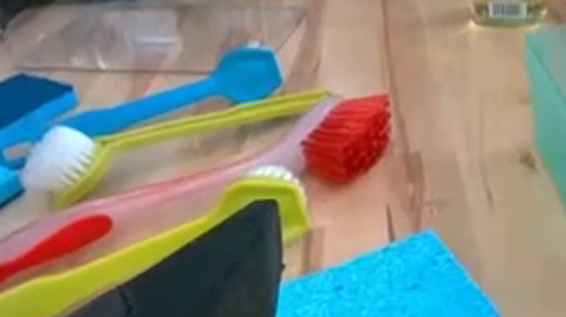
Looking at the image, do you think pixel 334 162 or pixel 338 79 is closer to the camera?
pixel 334 162

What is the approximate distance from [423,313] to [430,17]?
1.221ft

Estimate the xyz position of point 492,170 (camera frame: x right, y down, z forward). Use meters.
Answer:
(0.121, 0.007, 0.378)

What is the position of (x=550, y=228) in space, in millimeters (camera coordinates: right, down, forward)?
(136, 36, 328)

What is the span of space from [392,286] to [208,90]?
0.240m

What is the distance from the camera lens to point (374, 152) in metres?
0.398

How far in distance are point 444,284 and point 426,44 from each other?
294 millimetres

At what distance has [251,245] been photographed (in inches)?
3.57

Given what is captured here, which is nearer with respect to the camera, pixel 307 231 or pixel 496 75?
pixel 307 231

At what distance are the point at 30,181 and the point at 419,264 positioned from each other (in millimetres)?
235

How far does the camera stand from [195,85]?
0.488 m

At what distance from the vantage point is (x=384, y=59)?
0.527 meters

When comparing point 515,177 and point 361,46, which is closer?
point 515,177

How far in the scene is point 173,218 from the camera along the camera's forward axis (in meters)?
0.381

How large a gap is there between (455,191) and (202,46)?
266 mm

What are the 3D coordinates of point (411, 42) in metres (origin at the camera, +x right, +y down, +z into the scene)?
(0.107, -0.096, 0.546)

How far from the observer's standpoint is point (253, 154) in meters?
0.430

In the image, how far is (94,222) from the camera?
1.212 ft

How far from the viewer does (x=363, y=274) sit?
304 mm

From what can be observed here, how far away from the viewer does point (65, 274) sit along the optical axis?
13.16 inches

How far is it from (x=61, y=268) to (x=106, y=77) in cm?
24.0
